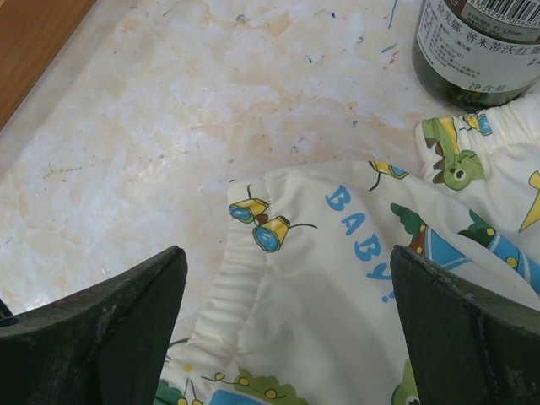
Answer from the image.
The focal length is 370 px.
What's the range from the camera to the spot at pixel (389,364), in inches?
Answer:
6.1 inches
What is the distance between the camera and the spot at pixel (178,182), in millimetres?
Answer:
254 millimetres
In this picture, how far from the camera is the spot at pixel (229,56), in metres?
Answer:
0.256 metres
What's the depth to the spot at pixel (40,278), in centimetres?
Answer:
27.1 centimetres
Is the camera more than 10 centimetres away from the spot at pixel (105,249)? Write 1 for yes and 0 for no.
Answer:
1
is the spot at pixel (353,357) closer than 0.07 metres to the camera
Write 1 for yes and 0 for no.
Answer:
0
